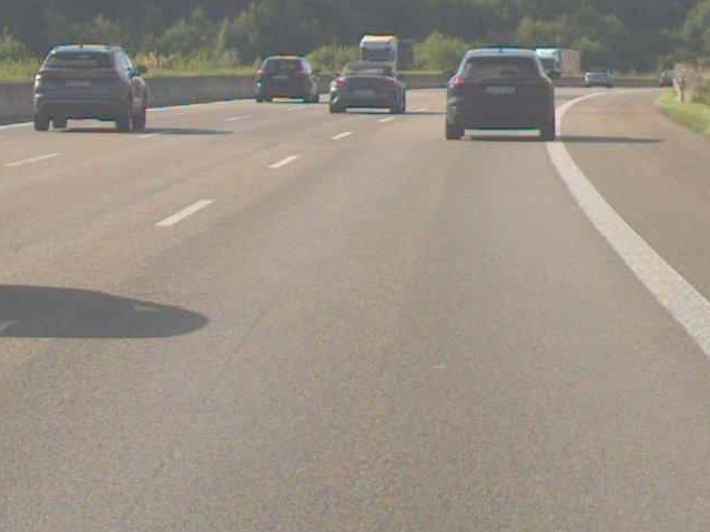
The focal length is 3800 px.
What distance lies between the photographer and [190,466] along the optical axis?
46.2ft

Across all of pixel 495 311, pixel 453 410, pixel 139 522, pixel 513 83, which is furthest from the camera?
pixel 513 83

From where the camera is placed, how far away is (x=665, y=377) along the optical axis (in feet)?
58.3

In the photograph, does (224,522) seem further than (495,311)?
No

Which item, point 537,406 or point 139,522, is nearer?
point 139,522

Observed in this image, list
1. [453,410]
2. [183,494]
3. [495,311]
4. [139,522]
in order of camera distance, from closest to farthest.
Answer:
[139,522] < [183,494] < [453,410] < [495,311]

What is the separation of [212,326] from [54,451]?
6.42 metres

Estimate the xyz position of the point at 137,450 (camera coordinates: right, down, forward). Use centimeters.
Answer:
(-83, 70, 1457)

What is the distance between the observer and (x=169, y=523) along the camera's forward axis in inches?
486

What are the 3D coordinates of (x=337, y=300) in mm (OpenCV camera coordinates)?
(-103, 212, 23149)

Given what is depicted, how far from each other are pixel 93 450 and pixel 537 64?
51.6m

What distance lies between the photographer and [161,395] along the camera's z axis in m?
16.9

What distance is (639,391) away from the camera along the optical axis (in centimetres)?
1717

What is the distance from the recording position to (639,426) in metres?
15.5

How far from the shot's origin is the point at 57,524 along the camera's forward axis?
40.4ft

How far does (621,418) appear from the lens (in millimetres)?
15839

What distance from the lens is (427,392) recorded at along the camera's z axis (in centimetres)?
1702

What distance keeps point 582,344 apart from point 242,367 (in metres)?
2.15

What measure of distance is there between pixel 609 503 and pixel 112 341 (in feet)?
23.5

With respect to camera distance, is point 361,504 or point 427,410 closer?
point 361,504

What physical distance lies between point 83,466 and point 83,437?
1013mm

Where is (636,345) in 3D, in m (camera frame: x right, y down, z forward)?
(1.45, 0.41, 19.70)

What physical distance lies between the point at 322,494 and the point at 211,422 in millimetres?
2683
